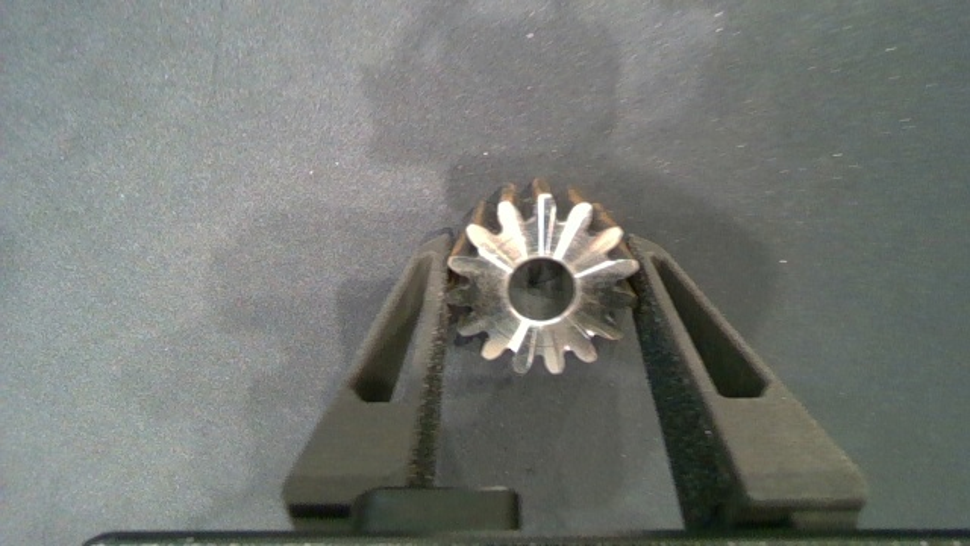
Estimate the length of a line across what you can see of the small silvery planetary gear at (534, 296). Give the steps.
Actual size ≈ 3.6 cm
Endpoints: (510, 349), (579, 201)
Size in the image = √((579 - 510)² + (349 - 201)²) = 163 px
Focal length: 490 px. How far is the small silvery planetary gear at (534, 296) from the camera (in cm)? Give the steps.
Distance from the camera = focal length × actual size / size in the image = 490 × 3.6 / 163 = 10.8 cm
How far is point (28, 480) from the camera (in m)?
0.166
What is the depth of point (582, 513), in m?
0.160
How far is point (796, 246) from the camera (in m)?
0.127
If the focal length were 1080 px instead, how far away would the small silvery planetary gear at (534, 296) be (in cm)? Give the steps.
Distance from the camera = focal length × actual size / size in the image = 1080 × 3.6 / 163 = 23.9 cm
